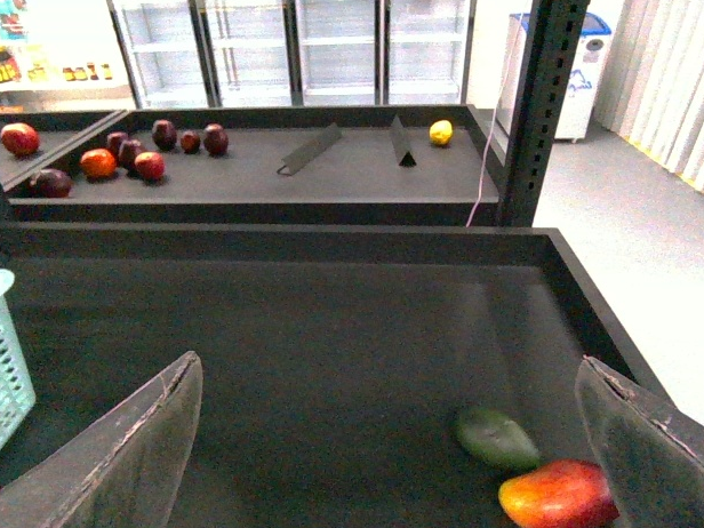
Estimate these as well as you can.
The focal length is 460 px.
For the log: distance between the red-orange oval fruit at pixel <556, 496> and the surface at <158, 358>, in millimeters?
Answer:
538 mm
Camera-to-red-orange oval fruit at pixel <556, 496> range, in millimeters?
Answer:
428 mm
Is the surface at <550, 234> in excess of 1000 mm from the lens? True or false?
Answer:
False
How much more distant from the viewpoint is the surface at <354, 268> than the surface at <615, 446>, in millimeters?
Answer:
766 mm
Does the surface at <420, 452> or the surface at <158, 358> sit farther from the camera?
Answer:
The surface at <158, 358>
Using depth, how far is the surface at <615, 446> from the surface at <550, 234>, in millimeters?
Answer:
795 mm
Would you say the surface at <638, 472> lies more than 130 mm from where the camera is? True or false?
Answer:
False
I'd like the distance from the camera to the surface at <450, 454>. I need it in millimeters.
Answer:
520 mm
